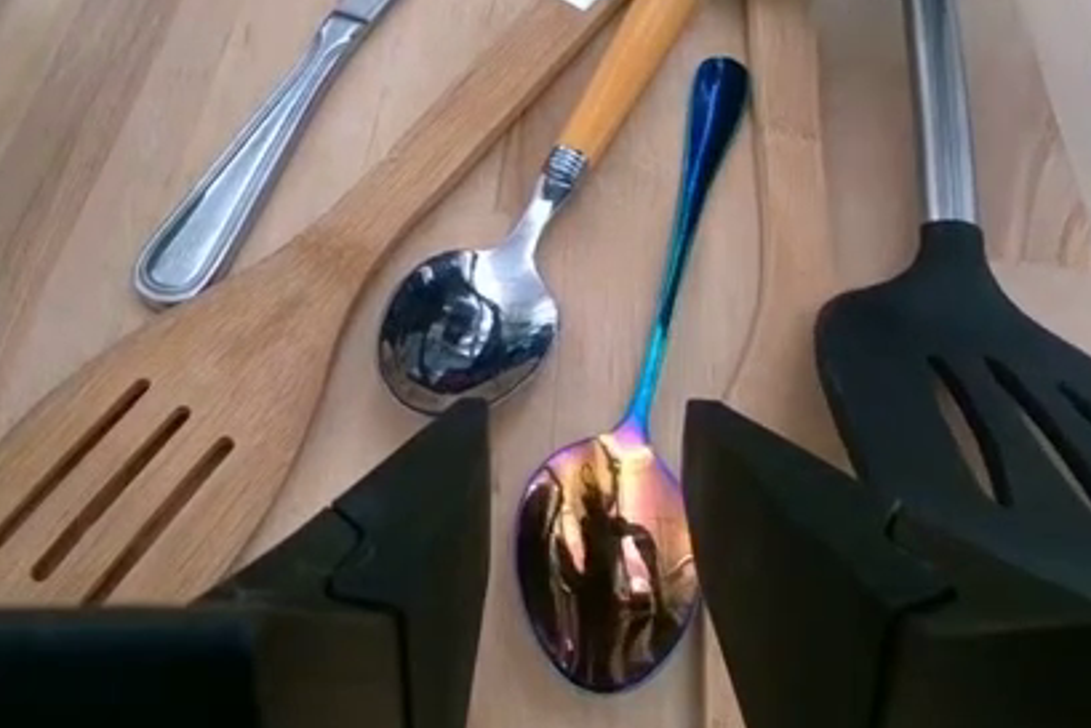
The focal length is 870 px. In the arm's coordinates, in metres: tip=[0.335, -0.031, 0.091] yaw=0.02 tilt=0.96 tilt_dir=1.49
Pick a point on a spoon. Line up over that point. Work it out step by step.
Spoon: pixel (606, 556)
Spot straight below the gripper: (502, 628)
Gap right in the image ≈ 0.020 m
Gap up in the image ≈ 0.011 m
Image right, in the arm's axes = (cos(yaw), sin(yaw)) = (cos(0.02), sin(0.02)) = (1.000, 0.020)
Image up, in the arm's axes = (-sin(yaw), cos(yaw)) = (-0.020, 1.000)
Move = gap right × image right + gap up × image up = 0.020 × (1.000, 0.020) + 0.011 × (-0.020, 1.000) = (0.020, 0.011) m
Goal = tip + move = (0.335, -0.031) + (0.020, 0.011) = (0.355, -0.020) m
Length of the move = √(0.020² + 0.011²) = 0.023 m
Lined up to begin with (within 0.02 m)? 0.023 ≥ 0.02, so no
